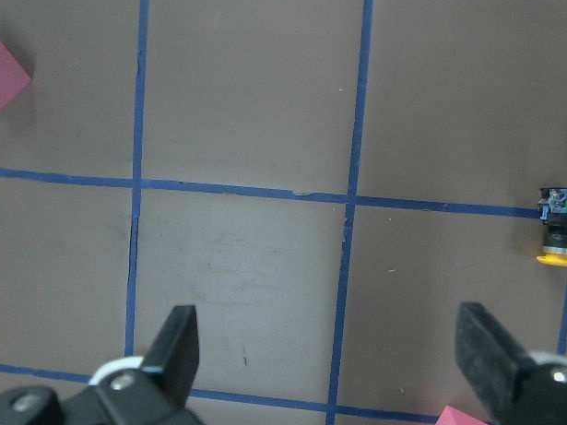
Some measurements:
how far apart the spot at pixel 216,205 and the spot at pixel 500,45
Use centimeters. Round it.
About 34 cm.
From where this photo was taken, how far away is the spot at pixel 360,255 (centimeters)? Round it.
About 46 cm.
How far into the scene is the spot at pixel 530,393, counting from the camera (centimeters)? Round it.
About 9 cm.
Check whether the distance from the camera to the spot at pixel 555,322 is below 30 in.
Yes.
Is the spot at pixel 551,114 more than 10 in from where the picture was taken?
Yes.
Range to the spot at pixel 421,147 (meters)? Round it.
About 0.44 m.
